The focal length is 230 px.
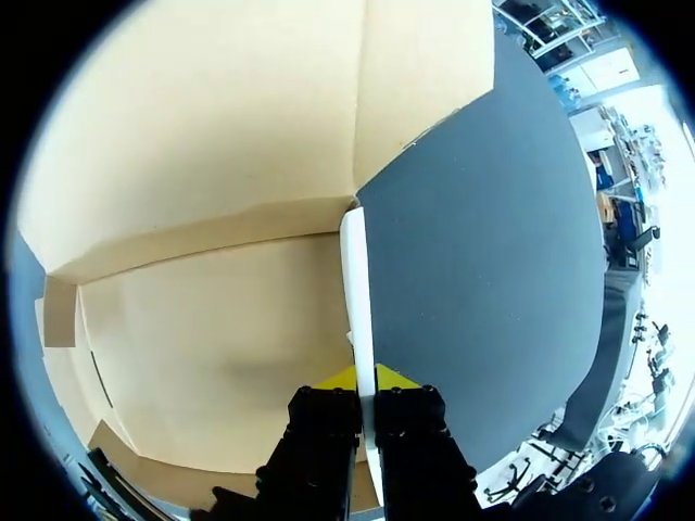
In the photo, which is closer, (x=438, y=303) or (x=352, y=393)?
(x=352, y=393)

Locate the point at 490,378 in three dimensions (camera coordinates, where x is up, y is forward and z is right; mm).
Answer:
(-74, 139, 93)

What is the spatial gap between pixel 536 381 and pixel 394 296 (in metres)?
0.188

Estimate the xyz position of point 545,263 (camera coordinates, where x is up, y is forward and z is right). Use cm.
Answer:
(1.3, 15.5, 16.0)

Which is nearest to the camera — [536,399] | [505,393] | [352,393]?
[352,393]

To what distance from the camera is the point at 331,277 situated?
0.105 m

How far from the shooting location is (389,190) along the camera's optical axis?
0.112 meters

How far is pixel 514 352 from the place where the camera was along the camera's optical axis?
14.5cm

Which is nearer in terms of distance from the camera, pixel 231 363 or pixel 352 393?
pixel 352 393

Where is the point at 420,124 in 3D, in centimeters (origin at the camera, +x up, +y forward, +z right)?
(9.7, 11.7, 3.6)

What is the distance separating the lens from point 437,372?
0.124 m

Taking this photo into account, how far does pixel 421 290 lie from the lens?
11.9cm

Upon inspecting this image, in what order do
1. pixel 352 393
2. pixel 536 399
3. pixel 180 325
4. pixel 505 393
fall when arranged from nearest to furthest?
pixel 352 393, pixel 180 325, pixel 505 393, pixel 536 399

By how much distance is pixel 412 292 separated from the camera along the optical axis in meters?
0.118

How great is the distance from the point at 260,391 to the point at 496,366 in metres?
0.160

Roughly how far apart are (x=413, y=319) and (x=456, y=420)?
92 millimetres

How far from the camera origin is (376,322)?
11.2 cm

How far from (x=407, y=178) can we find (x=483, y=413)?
0.584ft

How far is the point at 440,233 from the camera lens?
121mm

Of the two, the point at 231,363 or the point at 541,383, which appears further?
the point at 541,383

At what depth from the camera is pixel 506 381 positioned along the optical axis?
14.5cm

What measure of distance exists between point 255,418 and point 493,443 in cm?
20.8

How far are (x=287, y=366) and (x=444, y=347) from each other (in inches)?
3.51
